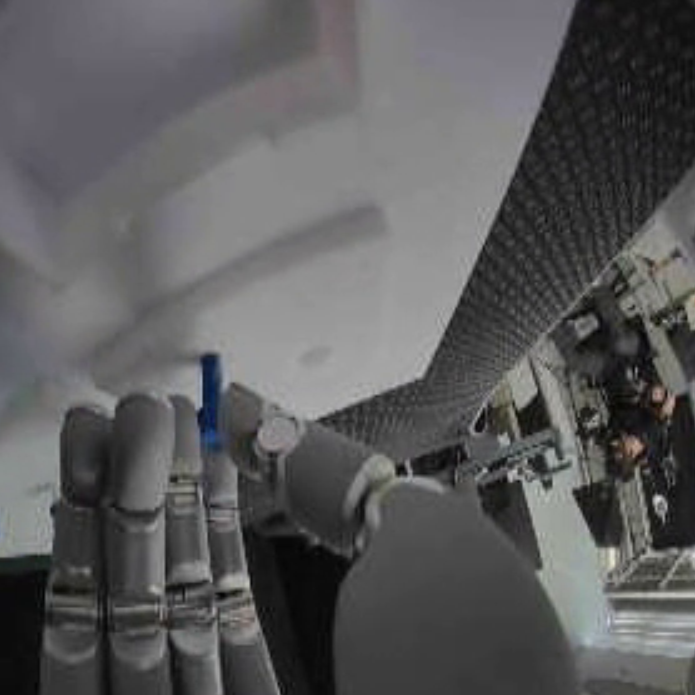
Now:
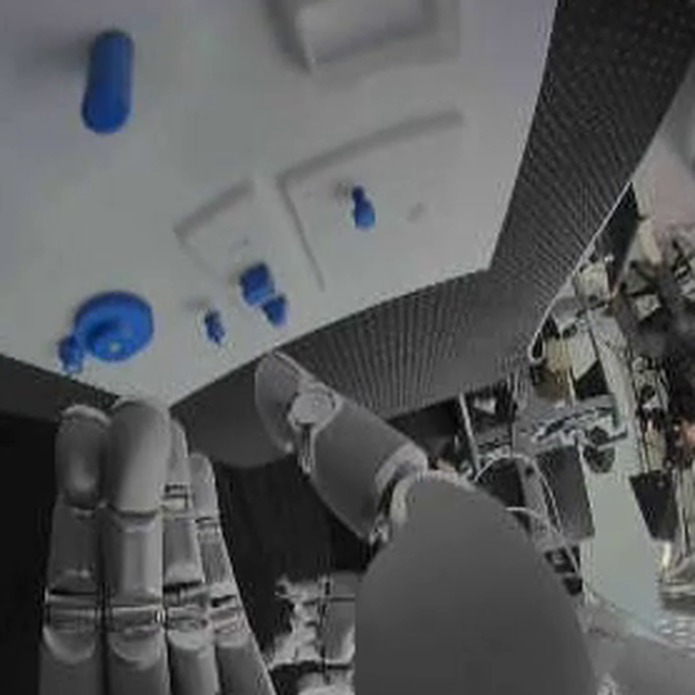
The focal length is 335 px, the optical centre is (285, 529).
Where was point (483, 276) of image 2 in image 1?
[421, 382]
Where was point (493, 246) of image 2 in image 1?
[430, 358]
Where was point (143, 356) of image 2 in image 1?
[10, 532]
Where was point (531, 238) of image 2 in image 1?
[483, 339]
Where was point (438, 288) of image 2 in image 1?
[364, 404]
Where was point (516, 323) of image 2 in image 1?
[459, 408]
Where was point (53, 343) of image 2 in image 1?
out of view
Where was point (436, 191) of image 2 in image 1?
[350, 322]
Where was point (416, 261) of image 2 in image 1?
[330, 392]
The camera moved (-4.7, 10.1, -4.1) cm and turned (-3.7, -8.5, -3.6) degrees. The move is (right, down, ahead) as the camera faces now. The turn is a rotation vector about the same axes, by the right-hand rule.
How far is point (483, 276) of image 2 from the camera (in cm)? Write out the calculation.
Same point in image 1: (421, 382)
Lens distortion: too large to triangulate
Depth by eye ≈ 26.6 cm
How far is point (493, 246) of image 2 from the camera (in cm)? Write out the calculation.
Same point in image 1: (430, 358)
Lens distortion: too large to triangulate
Depth by eye ≈ 22.2 cm
